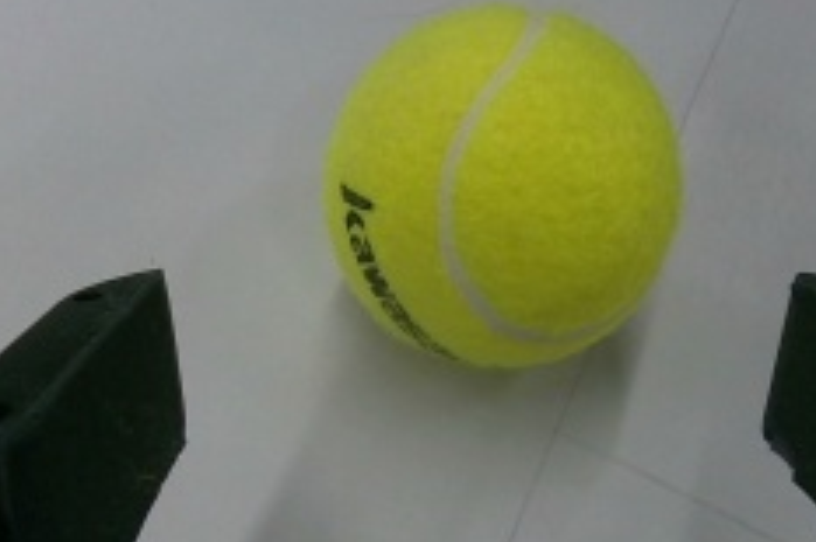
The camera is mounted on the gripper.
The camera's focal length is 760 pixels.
Judging by the image, how wide do you think the tennis ball is?
6.2 cm

